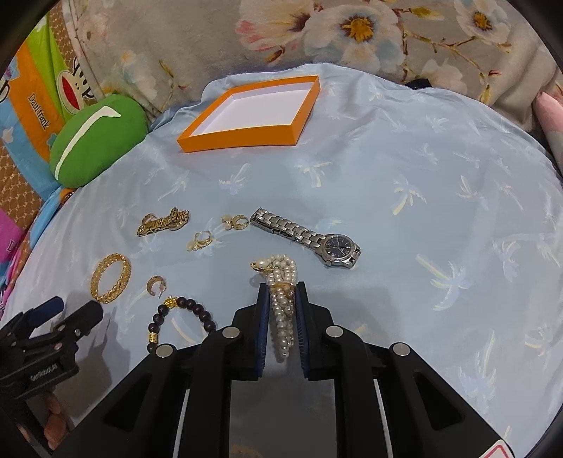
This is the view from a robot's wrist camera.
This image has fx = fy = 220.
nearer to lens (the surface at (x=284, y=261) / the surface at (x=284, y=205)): surface at (x=284, y=261)
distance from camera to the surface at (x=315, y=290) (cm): 13.5
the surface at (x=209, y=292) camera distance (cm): 14.6
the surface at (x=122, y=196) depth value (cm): 28.3
